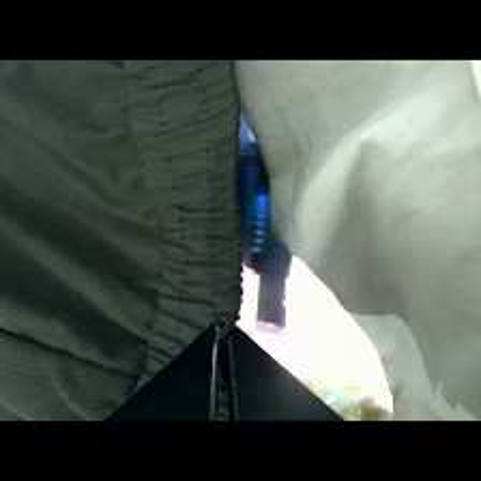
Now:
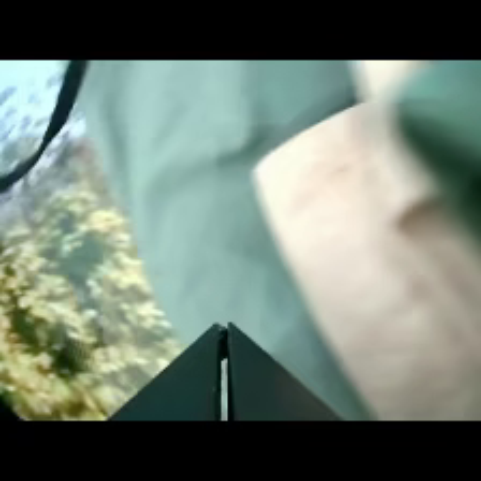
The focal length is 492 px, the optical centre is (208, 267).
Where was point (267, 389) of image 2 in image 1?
on the gripper
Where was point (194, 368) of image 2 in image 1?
on the gripper
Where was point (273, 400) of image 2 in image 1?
on the gripper
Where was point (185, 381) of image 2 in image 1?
on the gripper
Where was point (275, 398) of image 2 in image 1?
on the gripper
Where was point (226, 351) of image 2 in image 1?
on the gripper
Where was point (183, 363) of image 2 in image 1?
on the gripper
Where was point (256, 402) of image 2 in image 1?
on the gripper
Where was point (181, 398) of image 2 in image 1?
on the gripper
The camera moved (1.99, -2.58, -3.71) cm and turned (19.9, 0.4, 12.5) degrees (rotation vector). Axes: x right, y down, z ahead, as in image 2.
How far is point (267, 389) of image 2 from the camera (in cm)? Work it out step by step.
In image 1: it moves with the camera, so can't triangulate
Estimated depth ≈ 11.4 cm
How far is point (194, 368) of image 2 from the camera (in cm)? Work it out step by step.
In image 1: it moves with the camera, so can't triangulate
Estimated depth ≈ 12.5 cm
